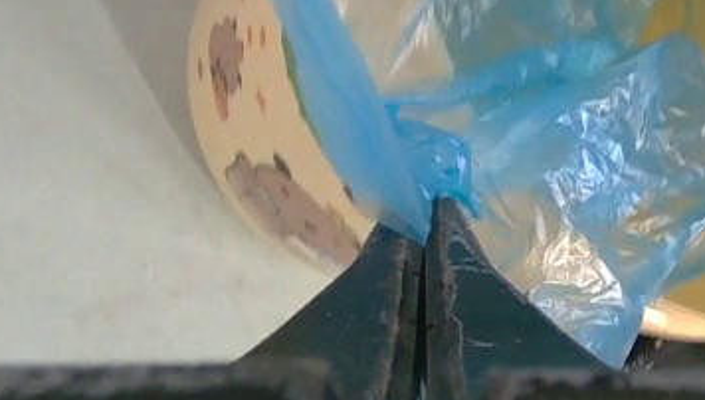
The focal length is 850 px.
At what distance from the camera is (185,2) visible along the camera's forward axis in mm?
424

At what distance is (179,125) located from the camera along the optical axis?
0.420m

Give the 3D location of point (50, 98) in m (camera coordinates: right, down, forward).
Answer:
(-0.135, -0.047, 0.395)

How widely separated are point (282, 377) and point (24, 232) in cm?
37.7

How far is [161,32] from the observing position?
0.418 m

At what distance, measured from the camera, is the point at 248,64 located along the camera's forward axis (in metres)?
0.309

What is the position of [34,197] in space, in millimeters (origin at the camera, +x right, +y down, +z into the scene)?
(-138, -2, 390)

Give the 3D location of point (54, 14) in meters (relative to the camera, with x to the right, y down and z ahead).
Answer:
(-0.136, -0.086, 0.397)

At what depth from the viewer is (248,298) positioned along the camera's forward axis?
0.428 m

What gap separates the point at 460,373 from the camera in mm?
76

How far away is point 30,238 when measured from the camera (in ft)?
1.271

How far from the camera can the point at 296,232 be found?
1.159 feet

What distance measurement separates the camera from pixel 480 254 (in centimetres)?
11.0

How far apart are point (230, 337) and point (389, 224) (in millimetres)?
311
